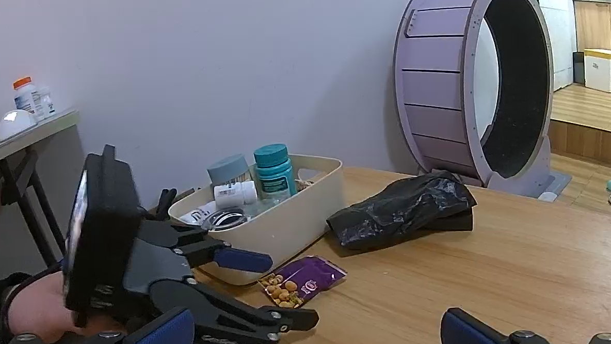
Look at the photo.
If this camera image were flipped horizontally twice, which side of the purple cat wheel would the purple snack packet located at <310, 275> be on: right or left?

Left.

If a cover slid in from the right edge of the image, would the purple cat wheel be hidden before or after the purple snack packet located at <310, 275>?

Before.

Which side of the image centre is crowded by the black plastic bag located at <436, 200>, left or right?

Right.

If the camera faces along -z, as in OpenGL, which would have the larger z coordinate, the purple snack packet located at <310, 275> or the purple cat wheel?

The purple snack packet.

If pixel size alone were used to judge real size, would that method overestimate or underestimate the purple cat wheel relative to the purple snack packet located at <310, 275>?

Underestimate.

For someone behind the camera facing the same way, is the black plastic bag located at <436, 200> on their right-hand side?

Yes.

